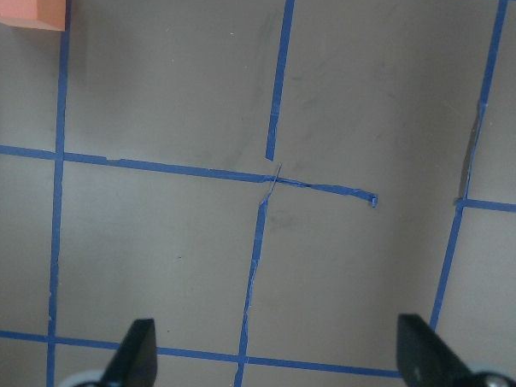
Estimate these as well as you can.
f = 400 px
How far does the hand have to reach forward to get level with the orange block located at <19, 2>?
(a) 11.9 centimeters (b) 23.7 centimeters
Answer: b
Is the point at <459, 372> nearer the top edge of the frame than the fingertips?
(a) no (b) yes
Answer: a
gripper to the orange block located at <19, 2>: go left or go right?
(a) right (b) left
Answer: b
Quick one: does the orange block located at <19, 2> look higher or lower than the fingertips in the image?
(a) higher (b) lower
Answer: a
